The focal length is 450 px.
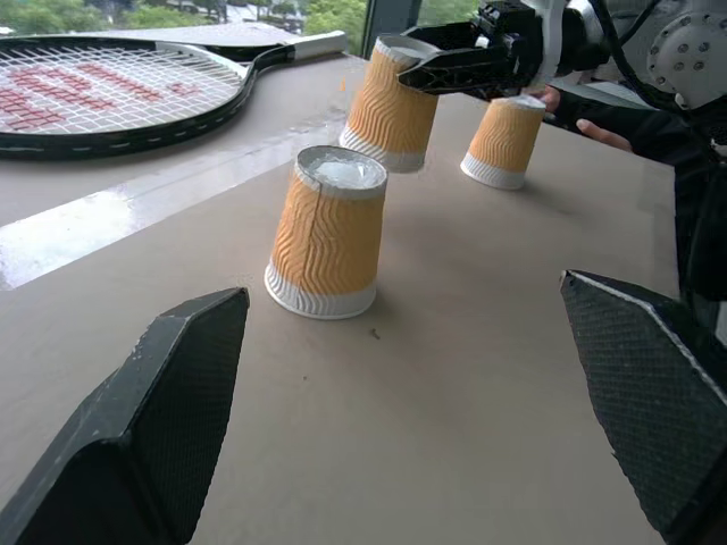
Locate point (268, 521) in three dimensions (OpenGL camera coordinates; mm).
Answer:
(-36, -93, -165)

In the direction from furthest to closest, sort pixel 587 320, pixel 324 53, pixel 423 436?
1. pixel 324 53
2. pixel 423 436
3. pixel 587 320

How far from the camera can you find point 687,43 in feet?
0.936

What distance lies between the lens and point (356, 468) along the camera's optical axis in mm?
191

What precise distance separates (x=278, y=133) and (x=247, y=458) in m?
0.352

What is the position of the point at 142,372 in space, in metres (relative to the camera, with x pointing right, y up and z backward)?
(-0.032, -0.015, -0.064)

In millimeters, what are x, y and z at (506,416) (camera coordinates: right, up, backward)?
(73, -75, -232)

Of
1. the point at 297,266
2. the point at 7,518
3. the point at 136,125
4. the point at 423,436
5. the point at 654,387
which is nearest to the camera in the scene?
the point at 7,518

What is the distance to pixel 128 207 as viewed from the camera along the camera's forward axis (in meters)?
0.302

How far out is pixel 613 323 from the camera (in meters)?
0.082

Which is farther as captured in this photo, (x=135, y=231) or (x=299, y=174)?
(x=135, y=231)

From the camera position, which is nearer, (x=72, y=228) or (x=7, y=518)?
(x=7, y=518)

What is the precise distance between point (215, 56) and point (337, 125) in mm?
190

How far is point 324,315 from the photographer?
258 millimetres

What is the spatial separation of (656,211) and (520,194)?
0.555 feet

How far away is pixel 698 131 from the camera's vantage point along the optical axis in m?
0.324

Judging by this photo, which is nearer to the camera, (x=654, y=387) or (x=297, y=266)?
(x=654, y=387)

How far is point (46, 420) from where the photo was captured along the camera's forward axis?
0.576 ft

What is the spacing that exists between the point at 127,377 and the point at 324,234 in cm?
18.0

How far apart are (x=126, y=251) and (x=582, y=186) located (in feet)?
1.555

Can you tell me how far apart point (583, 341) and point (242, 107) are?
0.488 meters

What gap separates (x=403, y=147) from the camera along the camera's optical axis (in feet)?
1.074

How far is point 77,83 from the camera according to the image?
16.06 inches
